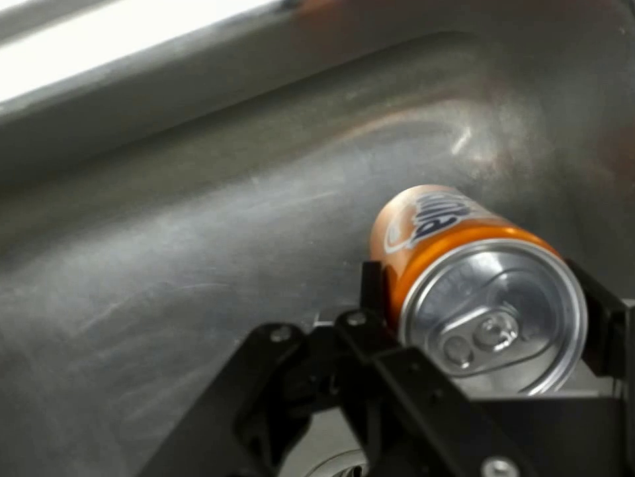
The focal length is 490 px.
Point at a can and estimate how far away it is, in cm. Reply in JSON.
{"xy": [485, 295], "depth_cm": 14.3}
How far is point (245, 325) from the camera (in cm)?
27.1
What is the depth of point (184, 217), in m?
0.255
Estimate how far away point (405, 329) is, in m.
0.141
